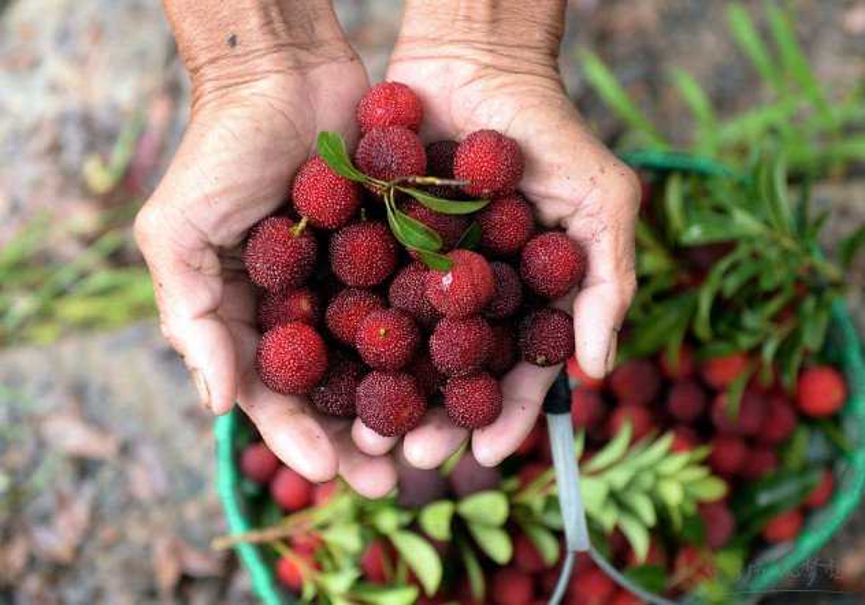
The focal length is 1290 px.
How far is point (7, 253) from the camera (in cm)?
73.1
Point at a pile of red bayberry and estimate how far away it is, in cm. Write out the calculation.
Pixel: (411, 288)
Endpoints: (266, 383), (520, 178)
Apparent size = sqrt((520 - 266)^2 + (383 - 178)^2) = 326 px
Real size: about 12.0 cm
Distance from the camera = focal length * real size / apparent size = 1290 * 12.0 / 326 = 47.5 cm
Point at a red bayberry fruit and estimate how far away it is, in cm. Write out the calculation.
Pixel: (489, 163)
Endpoints: (455, 156), (522, 171)
Apparent size = sqrt((522 - 455)^2 + (171 - 156)^2) = 69 px
Real size: about 2.5 cm
Distance from the camera = focal length * real size / apparent size = 1290 * 2.5 / 69 = 46.7 cm
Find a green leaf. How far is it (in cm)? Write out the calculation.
Pixel: (617, 97)
Endpoints: (581, 54), (663, 148)
Apparent size = sqrt((663 - 581)^2 + (148 - 54)^2) = 125 px
Real size: about 6.4 cm
Distance from the camera = focal length * real size / apparent size = 1290 * 6.4 / 125 = 66.0 cm
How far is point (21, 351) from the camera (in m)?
0.703
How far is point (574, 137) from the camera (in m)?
0.483
